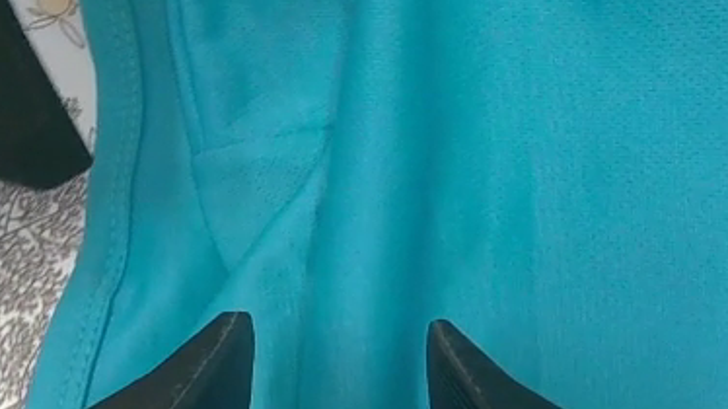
<question>Quick one: fingertip distance to the teal cloth at pixel [614, 98]?
[1] 43 millimetres [2] 85 millimetres</question>
<answer>2</answer>
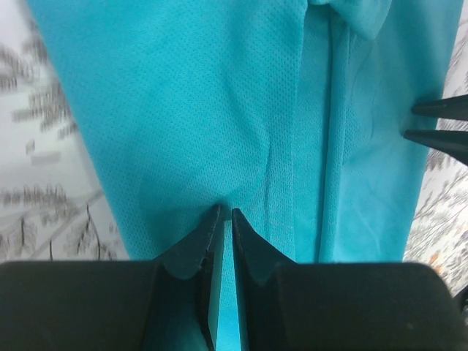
<question>Quick one: fingertip distance to the teal cloth at pixel [265, 107]?
[1] 56 millimetres [2] 102 millimetres</question>
<answer>1</answer>
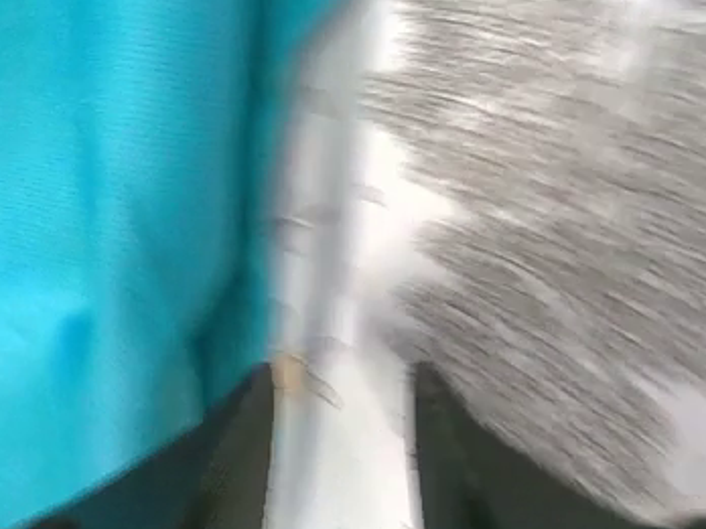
<question>Quick one: fingertip distance to the teal cloth at pixel [9, 13]?
[1] 98 millimetres [2] 69 millimetres</question>
<answer>1</answer>
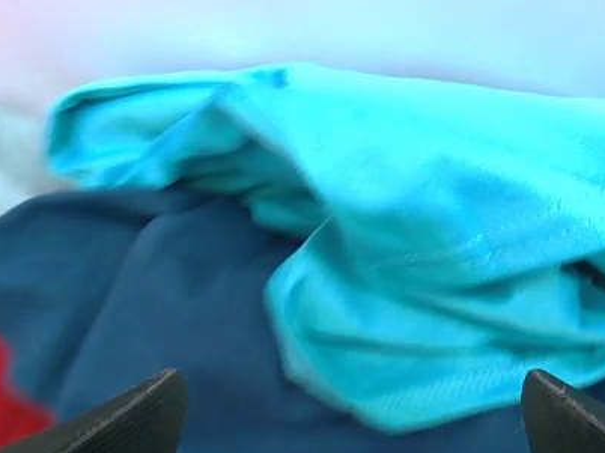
<question>Quick one: fingertip distance to the teal cloth at pixel [498, 234]?
[1] 70 millimetres [2] 141 millimetres [3] 17 millimetres [4] 34 millimetres</question>
<answer>1</answer>
